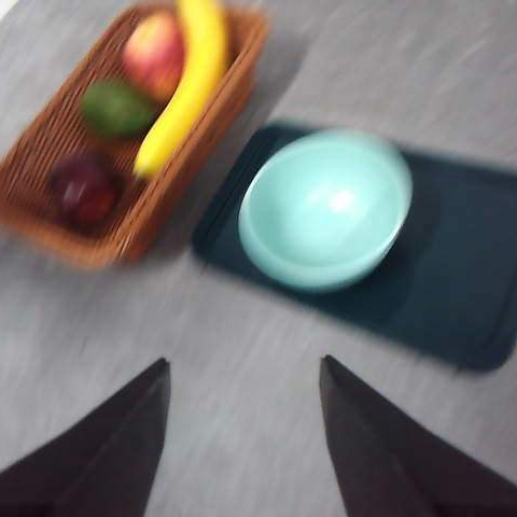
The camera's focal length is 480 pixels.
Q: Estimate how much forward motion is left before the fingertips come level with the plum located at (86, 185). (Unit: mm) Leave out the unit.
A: 332
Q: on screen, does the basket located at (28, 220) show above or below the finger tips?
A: above
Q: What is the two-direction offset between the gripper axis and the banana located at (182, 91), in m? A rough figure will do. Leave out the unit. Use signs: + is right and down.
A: (-0.06, -0.05)
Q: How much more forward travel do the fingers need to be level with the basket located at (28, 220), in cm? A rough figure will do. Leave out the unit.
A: 33
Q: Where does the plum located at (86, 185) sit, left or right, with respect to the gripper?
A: left
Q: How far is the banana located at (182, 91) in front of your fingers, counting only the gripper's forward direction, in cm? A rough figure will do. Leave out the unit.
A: 38
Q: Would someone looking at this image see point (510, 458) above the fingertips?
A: no
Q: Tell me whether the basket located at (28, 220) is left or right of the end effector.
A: left
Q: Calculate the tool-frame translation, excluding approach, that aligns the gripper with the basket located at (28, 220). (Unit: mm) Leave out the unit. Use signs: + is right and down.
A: (-200, 61)
